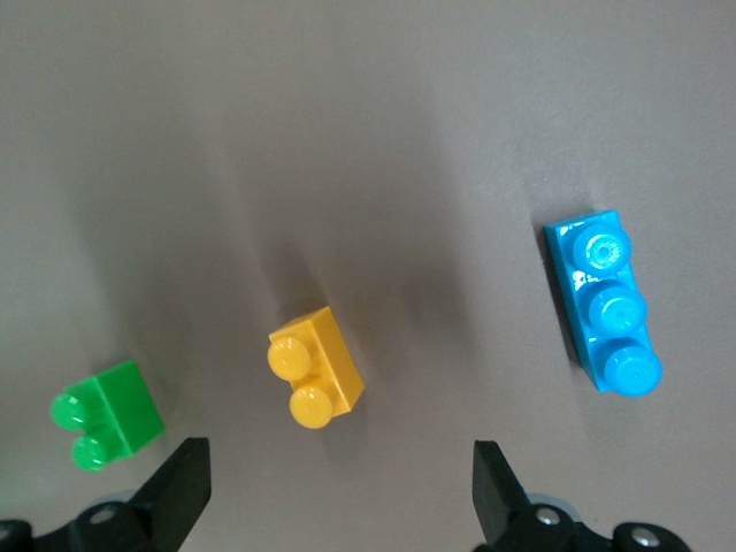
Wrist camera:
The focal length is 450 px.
Work out how far the green brick near (105,416) is from the camera's viewpoint. Answer in metres. A rough figure will do. 0.32
Camera-to-yellow block near (316,368) range, in metres? A rough figure will do. 0.27
How far from the camera would you say the point at (328,17) is, in metres? A rough figure will do. 0.27
Guess how far the point at (390,380) is from the lens. Answer in metres. A rough figure will do. 0.30
Find the distance between the point at (680,462) and the camera. Answer in metres. A rough figure will do. 0.27
